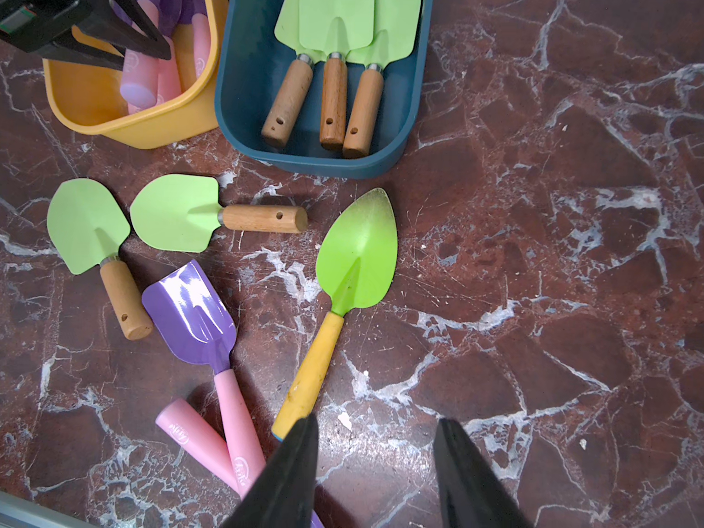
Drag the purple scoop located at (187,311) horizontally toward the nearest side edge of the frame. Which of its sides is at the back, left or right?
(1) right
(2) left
(1) right
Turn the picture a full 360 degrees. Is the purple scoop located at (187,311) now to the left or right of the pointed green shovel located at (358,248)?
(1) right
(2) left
(2) left
